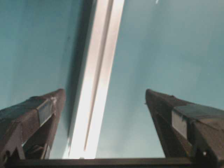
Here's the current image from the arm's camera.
dist the spot at (97, 25) to the rail at (102, 70)? Estimated: 60 millimetres.
Which sits further from the lens, the spot at (97, 25) or the spot at (142, 122)? the spot at (142, 122)
What's the distance from my viewpoint to the spot at (59, 82)? Its depth is about 315 millimetres.
Give the depth of the rail at (102, 70) relative to the camera. The depth is 301 millimetres.
Looking at this photo, what's the depth of the spot at (19, 29)? Close to 299 millimetres.
please estimate depth for the spot at (68, 138) It's about 325 millimetres away.
Depth of the spot at (22, 88) from the viewer? It's roughly 306 millimetres from the lens.
